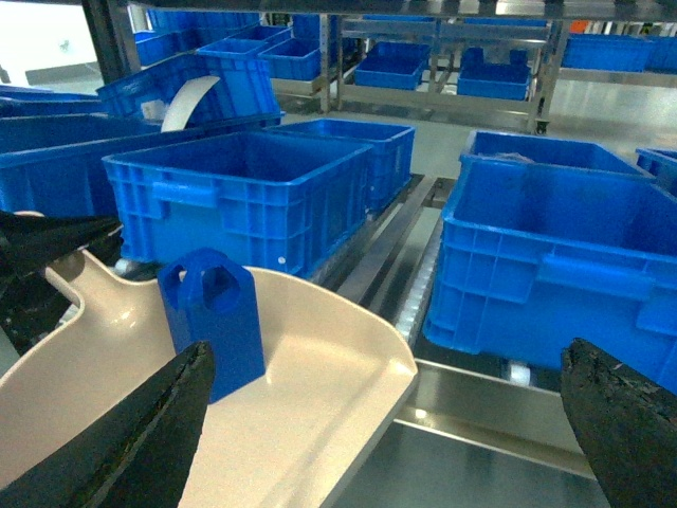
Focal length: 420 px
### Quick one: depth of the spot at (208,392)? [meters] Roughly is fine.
0.10 meters

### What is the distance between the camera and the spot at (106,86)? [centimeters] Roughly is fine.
106 centimeters

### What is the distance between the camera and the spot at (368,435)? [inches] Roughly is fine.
10 inches

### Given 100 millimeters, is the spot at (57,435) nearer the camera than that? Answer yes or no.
No

